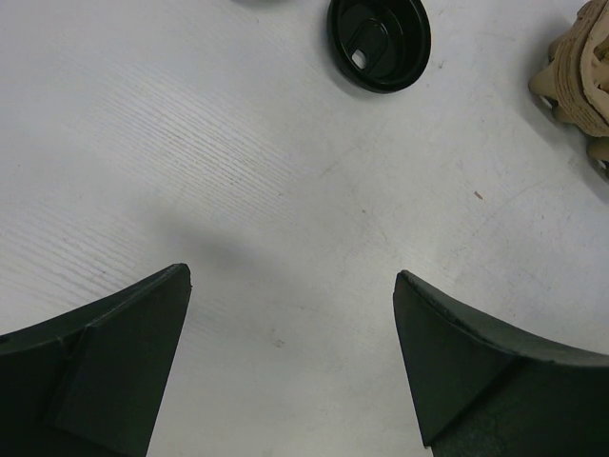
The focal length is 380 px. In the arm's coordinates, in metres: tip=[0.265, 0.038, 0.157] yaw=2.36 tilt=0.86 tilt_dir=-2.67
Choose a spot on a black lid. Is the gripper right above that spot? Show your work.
Black lid: at (379, 37)
Where the gripper would land: (233, 239)
Gap right in the picture ≈ 0.117 m
Gap up in the picture ≈ 0.164 m
Picture right, in the arm's axes = (cos(yaw), sin(yaw)) = (cos(2.36), sin(2.36)) = (-0.710, 0.704)
Picture up, in the arm's axes = (-sin(yaw), cos(yaw)) = (-0.704, -0.710)
Move = gap right * picture right + gap up * picture up = 0.117 * (-0.710, 0.704) + 0.164 * (-0.704, -0.710) = (-0.199, -0.034) m
Goal = tip + move = (0.265, 0.038) + (-0.199, -0.034) = (0.066, 0.004) m
Distance to move = sqrt((-0.199)^2 + (-0.034)^2) = 0.202 m
Lined up (within 0.02 m)? 0.202 >= 0.02, so no
